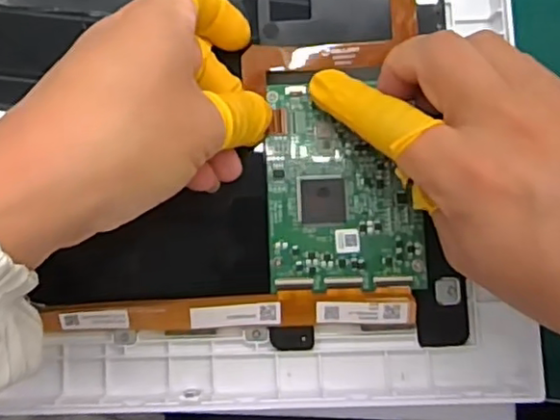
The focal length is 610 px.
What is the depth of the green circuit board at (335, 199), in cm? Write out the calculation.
Edge pixels: (303, 83), (303, 289)
True size ≈ 9.3 cm
Apparent size = 289 − 83 = 206 px
Distance = focal length × true size / apparent size = 610 × 9.3 / 206 = 27.5 cm
